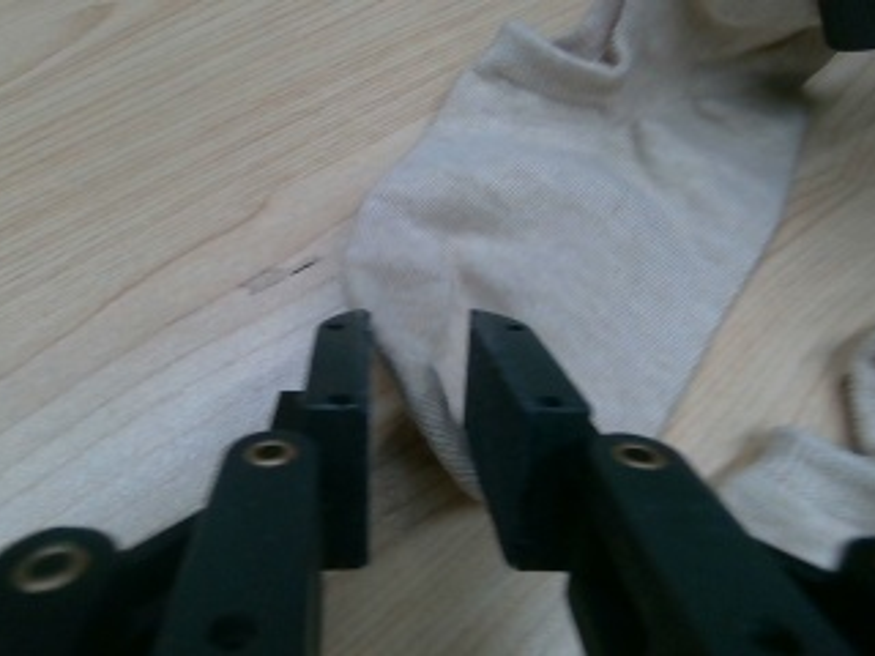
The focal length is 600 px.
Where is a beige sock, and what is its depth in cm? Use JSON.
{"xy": [575, 209], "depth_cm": 13.1}
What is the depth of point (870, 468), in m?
0.10
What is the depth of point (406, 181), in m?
0.13
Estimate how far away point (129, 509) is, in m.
0.11
